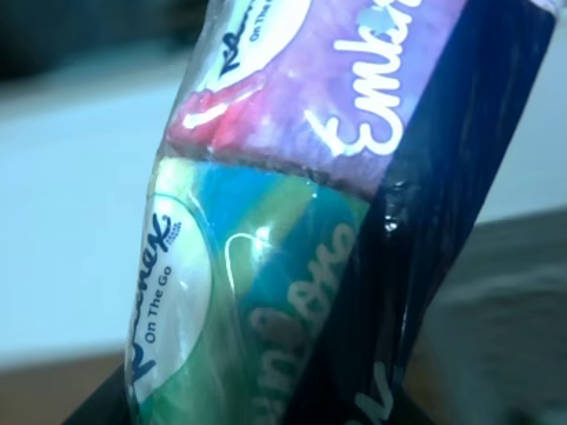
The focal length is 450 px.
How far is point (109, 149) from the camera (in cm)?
47.8
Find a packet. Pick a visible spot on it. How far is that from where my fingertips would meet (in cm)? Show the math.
Where the fingertips would meet: pixel (250, 383), depth ≈ 9.5 cm
Packet: pixel (359, 79), depth ≈ 7.8 cm
Forward = object depth − fingertip depth = 7.8 − 9.5 = -1.7 cm
Right of the fingertips ≈ 1.9 cm
Down from the fingertips ≈ -5.9 cm
Distance = √(forward² + right² + down²) = √((-1.7)² + 1.9² + (-5.9)²) = 6.4 cm
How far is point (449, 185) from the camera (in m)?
0.08
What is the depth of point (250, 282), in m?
0.08
